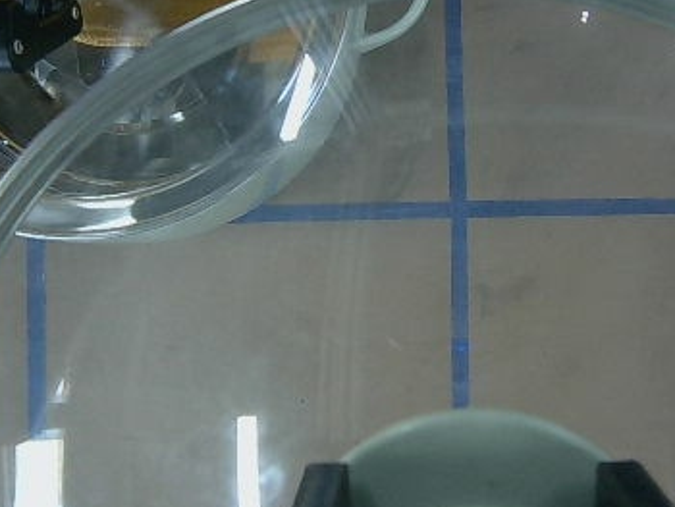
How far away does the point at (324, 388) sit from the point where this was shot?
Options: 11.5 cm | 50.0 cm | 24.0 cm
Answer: 50.0 cm
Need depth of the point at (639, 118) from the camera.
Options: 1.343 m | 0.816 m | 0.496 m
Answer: 0.496 m
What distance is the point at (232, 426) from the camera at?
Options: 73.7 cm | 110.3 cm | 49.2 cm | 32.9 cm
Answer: 49.2 cm
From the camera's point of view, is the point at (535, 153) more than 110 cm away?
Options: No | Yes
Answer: No
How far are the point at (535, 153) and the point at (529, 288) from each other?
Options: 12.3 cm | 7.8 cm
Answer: 7.8 cm
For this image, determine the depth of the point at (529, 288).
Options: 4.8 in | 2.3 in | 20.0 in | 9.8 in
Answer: 20.0 in
